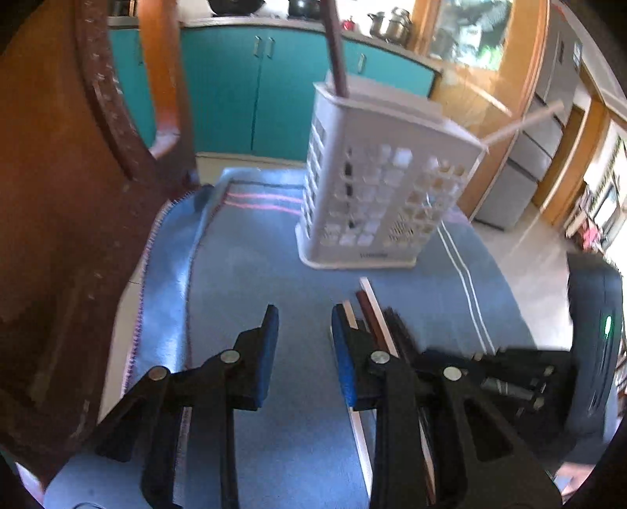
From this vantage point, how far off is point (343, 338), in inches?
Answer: 3.7 inches.
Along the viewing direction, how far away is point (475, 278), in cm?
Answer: 24.4 centimeters.
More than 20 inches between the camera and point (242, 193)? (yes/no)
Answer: No.
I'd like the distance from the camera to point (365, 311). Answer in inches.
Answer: 8.1 inches.
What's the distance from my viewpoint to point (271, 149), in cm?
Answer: 121.1 centimeters.
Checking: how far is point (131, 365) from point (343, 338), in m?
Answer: 0.156 meters.
